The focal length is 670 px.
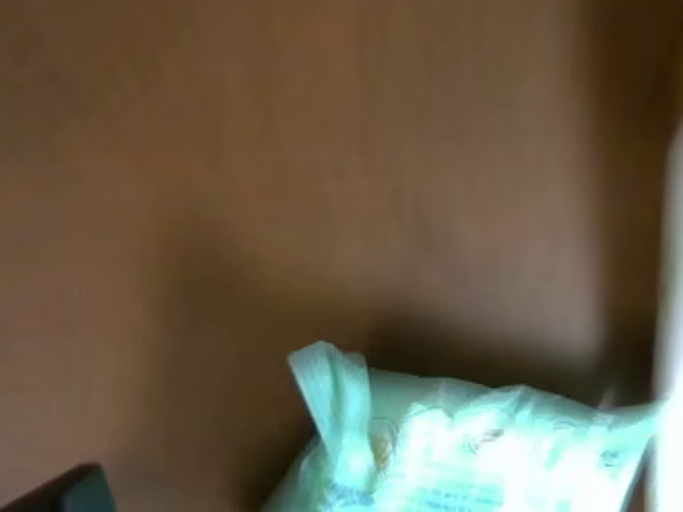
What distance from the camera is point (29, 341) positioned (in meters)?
0.16

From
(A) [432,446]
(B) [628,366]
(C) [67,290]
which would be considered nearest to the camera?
(A) [432,446]

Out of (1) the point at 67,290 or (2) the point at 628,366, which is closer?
(1) the point at 67,290

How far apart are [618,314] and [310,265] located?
0.09 m

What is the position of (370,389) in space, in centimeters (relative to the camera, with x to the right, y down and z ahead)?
(0.6, 2.8, 14.2)

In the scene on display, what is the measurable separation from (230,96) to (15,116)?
44 mm

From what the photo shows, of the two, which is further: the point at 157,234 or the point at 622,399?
the point at 622,399

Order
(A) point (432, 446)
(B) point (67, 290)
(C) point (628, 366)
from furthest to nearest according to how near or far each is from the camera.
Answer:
1. (C) point (628, 366)
2. (B) point (67, 290)
3. (A) point (432, 446)

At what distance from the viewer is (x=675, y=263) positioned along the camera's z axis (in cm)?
17.5

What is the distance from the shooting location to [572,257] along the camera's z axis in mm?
171

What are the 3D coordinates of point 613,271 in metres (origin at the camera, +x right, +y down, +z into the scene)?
(0.074, 0.004, 0.173)

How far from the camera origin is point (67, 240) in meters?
0.16

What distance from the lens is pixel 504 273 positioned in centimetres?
17.0

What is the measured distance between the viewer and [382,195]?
0.532 feet

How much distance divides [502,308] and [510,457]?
45 mm

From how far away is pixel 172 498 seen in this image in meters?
0.17

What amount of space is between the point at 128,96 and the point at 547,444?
0.385 ft

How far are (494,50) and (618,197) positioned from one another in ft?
0.17

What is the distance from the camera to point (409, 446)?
5.44 inches

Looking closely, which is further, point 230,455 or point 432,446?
point 230,455

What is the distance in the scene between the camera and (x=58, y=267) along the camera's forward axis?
157mm

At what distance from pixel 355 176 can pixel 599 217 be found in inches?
2.58

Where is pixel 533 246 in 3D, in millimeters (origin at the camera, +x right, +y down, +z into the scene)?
(50, -2, 169)
